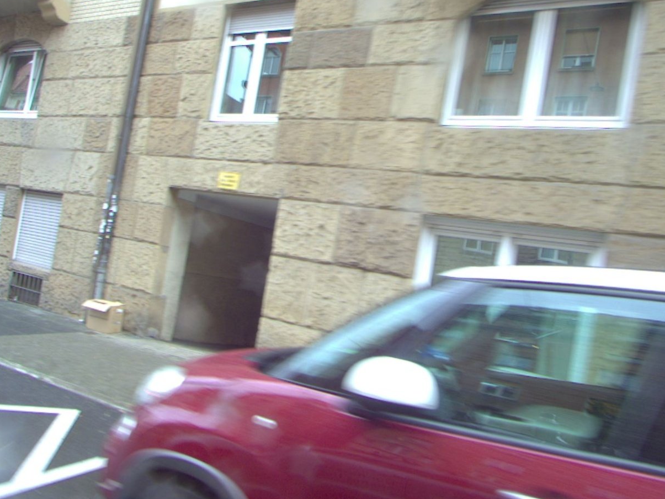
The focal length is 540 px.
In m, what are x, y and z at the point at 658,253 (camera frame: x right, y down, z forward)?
(3.14, 0.04, 5.40)

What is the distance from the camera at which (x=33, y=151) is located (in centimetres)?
1047

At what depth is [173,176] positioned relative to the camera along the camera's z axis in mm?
8665

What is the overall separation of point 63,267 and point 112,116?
278 cm

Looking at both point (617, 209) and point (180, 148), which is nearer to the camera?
point (617, 209)

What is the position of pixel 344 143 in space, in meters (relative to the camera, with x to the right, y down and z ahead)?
(0.14, -1.33, 7.20)

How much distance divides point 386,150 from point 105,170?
5.30 m

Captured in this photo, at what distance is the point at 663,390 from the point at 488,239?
3.90 m

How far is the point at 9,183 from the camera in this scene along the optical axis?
1077 cm

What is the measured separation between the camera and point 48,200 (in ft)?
34.0

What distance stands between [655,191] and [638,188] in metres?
0.15

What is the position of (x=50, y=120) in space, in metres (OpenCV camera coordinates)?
(-5.44, -2.40, 10.36)

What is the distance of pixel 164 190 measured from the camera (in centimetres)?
871

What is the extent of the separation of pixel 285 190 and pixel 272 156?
0.57 m

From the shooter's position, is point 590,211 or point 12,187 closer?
point 590,211

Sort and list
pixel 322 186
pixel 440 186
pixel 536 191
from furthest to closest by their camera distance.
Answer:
1. pixel 322 186
2. pixel 440 186
3. pixel 536 191

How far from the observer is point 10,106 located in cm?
1182

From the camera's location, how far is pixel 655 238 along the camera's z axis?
544 cm

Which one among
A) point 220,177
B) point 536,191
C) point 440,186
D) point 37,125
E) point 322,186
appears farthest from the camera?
point 37,125

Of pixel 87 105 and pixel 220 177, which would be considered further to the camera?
pixel 87 105

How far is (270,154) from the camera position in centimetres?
775

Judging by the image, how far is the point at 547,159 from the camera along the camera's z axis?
6.00 meters

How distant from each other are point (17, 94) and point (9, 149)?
6.24 ft
